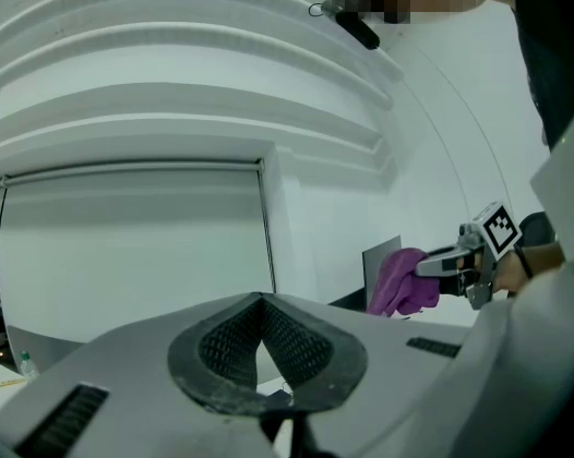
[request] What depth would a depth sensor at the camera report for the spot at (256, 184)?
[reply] The spot at (256, 184) sits about 92.0 cm away.
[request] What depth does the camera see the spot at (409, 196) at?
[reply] About 114.7 cm from the camera.
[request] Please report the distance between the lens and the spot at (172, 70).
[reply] Maybe 44.9 cm.
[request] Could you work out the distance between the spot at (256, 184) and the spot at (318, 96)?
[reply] Somewhere around 73.0 cm.
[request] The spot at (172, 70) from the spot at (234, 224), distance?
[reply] Somewhere around 85.0 cm.
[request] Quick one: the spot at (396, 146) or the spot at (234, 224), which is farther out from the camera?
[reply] The spot at (396, 146) is the farther one.
